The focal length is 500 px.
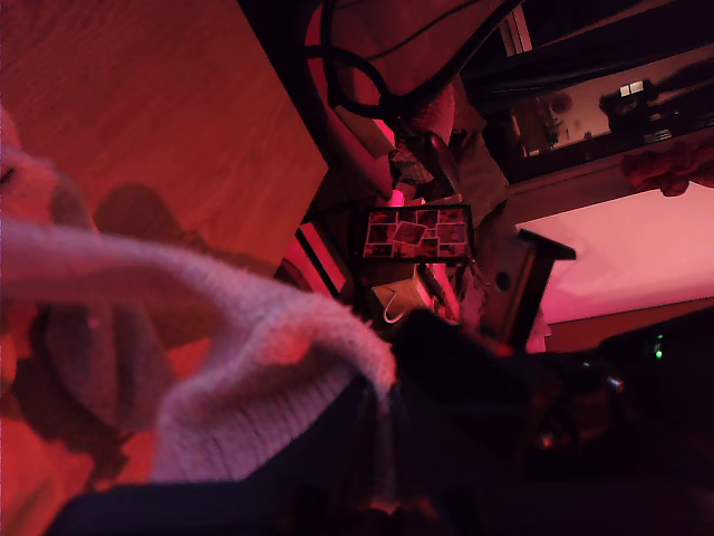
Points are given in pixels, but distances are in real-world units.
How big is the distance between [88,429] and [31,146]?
0.178 metres

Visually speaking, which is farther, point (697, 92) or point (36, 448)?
point (697, 92)

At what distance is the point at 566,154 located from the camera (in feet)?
8.805

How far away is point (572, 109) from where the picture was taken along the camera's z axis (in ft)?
8.565

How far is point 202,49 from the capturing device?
49.5 centimetres

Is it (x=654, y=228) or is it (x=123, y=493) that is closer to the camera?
(x=123, y=493)

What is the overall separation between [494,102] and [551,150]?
508 millimetres

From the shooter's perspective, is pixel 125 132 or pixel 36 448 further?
pixel 125 132

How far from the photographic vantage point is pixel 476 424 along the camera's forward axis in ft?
0.517

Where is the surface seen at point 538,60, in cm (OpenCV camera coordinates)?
(77.3, -95.0, 226.2)

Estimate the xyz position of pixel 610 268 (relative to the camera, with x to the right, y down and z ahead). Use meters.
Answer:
(1.361, -0.031, 2.806)

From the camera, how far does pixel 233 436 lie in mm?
152

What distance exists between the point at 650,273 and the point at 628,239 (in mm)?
229

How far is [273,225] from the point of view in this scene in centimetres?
53.7

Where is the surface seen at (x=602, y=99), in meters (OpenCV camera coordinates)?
(1.199, -0.876, 2.555)

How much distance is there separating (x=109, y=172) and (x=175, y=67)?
145 millimetres

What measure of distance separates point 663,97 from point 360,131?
199.9 cm

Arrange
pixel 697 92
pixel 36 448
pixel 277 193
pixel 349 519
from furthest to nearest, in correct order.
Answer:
pixel 697 92 > pixel 277 193 > pixel 36 448 > pixel 349 519

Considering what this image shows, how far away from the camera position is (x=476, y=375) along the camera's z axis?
16.8 cm

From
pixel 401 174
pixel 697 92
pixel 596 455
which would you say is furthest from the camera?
pixel 697 92

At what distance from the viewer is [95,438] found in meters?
0.306

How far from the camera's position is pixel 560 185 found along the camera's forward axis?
2.735 metres

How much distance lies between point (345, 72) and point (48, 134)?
0.885 metres
